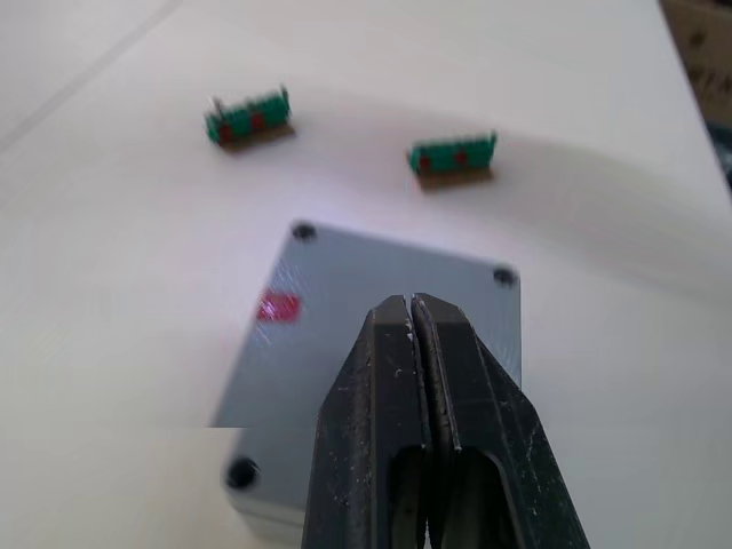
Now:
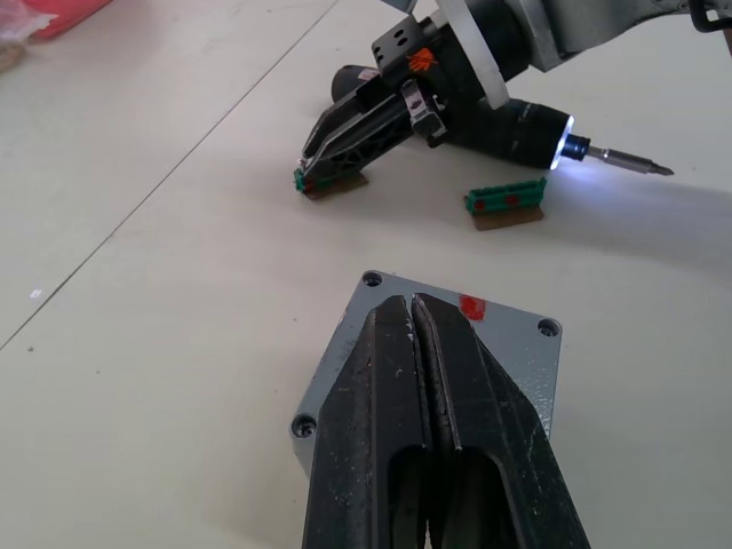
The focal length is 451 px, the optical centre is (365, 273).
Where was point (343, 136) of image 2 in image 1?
moved
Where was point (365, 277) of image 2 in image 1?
[295, 229]
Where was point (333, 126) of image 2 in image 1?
moved
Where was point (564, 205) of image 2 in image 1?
[515, 164]
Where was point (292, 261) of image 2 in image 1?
[202, 222]
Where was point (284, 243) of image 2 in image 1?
[193, 200]
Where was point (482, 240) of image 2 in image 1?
[428, 199]
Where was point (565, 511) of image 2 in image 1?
on the gripper
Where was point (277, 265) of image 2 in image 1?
[183, 227]
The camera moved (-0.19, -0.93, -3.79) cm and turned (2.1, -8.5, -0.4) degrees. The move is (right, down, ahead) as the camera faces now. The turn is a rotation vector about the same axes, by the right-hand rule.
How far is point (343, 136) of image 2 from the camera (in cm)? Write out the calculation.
Same point in image 1: it moved, so can't triangulate
Depth ≈ 26.3 cm
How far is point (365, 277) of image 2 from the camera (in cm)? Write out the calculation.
Same point in image 1: (295, 229)
Lens distortion: small
Corrected for the turn = (295, 229) rotated by (-2.1, 8.5, 0.4) degrees = (363, 246)
Disparity in y = 246 − 277 = -31 px
Pixels from centre = 246 − 273 = -27 px
Depth = (focal length × move down − pixels from centre × move ahead) ÷ disparity = (451 × (-0.93) − (-27) × (-3.79)) ÷ (-31) = (-419.43 − 102.33) ÷ (-31) = -521.76 ÷ (-31) = 16.8 cm
